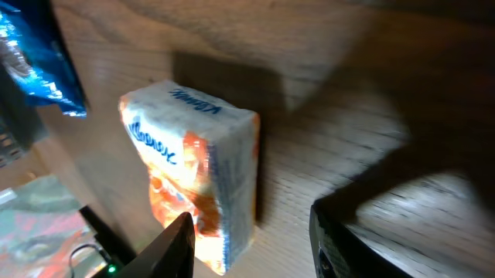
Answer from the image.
**Question:** Looking through the gripper camera, what's the vertical distance between the gripper's aim line and the blue packet seen at (36, 62)?
**Answer:** Up by 5cm

**Question:** Looking through the gripper camera, what's the vertical distance between the gripper's aim line and the wipes pack seen at (195, 134)?
**Answer:** Up by 4cm

**Question:** What's the camera depth reading for the blue packet seen at (36, 62)?
**Answer:** Approximately 18cm

**Question:** what is distance of the wipes pack seen at (195, 134) to the camera
**Answer:** Approximately 7cm

**Question:** How much lateral travel brings the tool tip in line with the blue packet seen at (36, 62)?
**Answer:** Left by 15cm

**Question:** In which lateral direction, left or right, does the wipes pack seen at (195, 134) sit relative to the gripper?
**Answer:** Left

